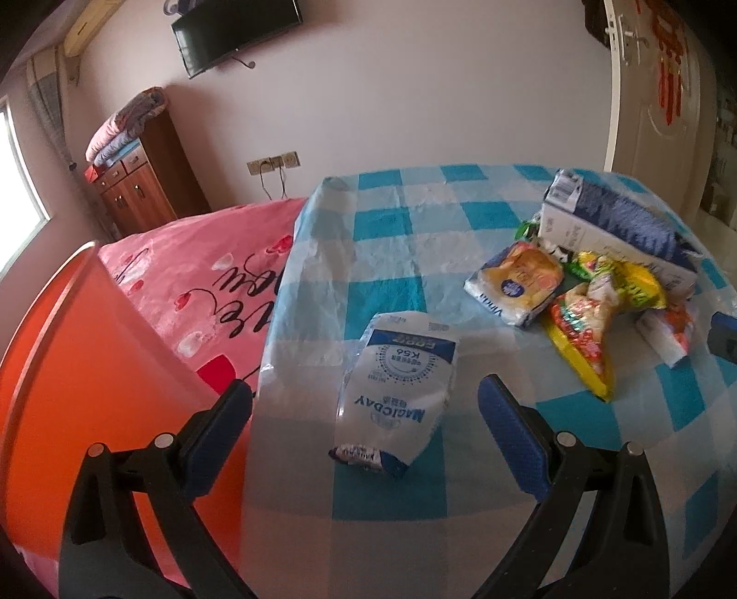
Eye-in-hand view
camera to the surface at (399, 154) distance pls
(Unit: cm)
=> 130.8 cm
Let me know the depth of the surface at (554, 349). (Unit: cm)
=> 15.3 cm
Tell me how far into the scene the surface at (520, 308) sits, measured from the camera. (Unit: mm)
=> 165 mm
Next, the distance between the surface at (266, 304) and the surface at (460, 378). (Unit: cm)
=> 32.0 cm
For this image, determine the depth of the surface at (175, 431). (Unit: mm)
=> 110 mm
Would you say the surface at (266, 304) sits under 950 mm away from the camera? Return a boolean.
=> true
